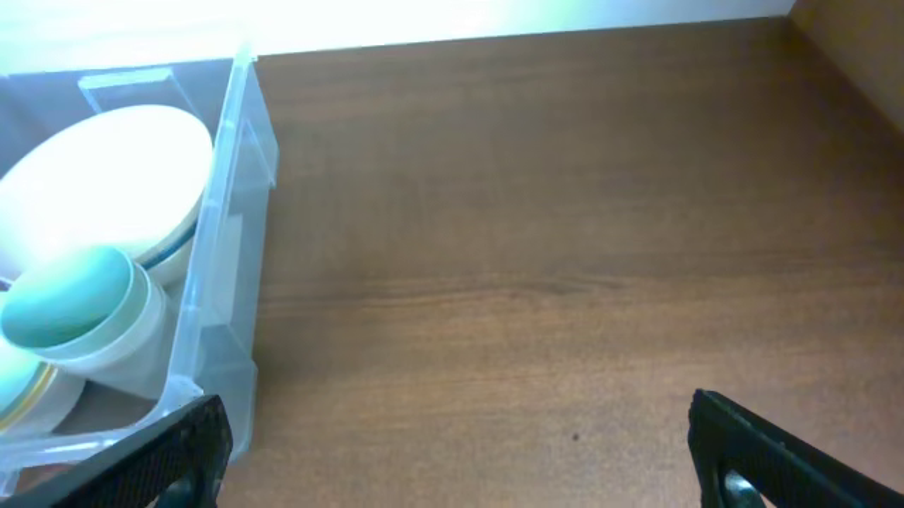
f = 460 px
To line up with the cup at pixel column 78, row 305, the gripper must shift left.
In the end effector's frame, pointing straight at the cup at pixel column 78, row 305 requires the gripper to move down.
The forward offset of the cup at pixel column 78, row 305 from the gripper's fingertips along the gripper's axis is 18.5 cm.
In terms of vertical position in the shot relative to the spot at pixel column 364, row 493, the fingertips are further up.
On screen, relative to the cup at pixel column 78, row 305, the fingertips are lower.
